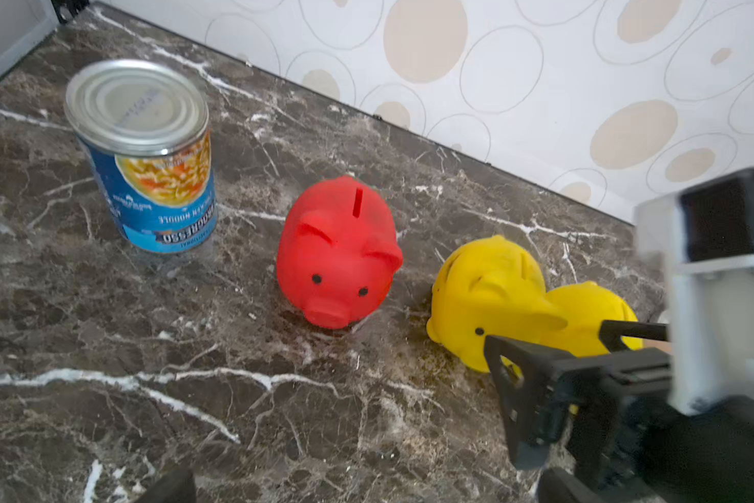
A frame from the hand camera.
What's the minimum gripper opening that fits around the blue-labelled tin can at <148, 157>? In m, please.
Maybe 0.085 meters.
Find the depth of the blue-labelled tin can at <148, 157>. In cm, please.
The depth is 22.4 centimeters.
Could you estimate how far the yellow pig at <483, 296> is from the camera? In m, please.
That's 0.280 meters.
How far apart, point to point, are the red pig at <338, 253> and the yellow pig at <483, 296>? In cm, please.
I get 12.4 centimeters.
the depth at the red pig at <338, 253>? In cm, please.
Approximately 25.0 centimeters.
